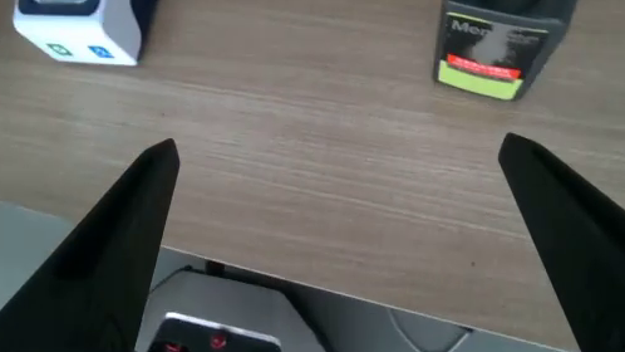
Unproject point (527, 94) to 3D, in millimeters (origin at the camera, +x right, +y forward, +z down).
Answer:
(158, 301, -59)

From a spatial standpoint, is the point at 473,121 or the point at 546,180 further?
the point at 473,121

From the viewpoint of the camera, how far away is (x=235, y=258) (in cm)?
31.5

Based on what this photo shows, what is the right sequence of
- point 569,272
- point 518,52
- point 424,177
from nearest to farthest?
point 569,272 → point 518,52 → point 424,177

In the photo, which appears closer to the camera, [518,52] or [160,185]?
[160,185]

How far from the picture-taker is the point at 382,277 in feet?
0.96

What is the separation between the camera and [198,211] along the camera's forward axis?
12.95 inches

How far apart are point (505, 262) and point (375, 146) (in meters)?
0.12

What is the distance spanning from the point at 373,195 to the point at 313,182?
0.05 meters

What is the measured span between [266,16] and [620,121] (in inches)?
11.25

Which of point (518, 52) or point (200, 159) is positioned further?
point (200, 159)

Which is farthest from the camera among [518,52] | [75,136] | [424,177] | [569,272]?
[75,136]

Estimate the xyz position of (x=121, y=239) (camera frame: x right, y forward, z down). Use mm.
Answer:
(-40, 85, 13)

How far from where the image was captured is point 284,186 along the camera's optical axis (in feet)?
1.05

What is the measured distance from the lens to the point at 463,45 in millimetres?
247

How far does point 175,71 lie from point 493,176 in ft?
0.92

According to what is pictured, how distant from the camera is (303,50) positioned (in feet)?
1.14

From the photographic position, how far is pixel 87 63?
39.1 cm

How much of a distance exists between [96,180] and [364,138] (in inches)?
9.29

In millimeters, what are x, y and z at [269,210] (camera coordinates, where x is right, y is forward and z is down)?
(-34, 318, 27)

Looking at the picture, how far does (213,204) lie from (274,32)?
159 millimetres

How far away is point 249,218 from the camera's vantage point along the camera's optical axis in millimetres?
320

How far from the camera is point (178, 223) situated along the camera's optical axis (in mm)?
330
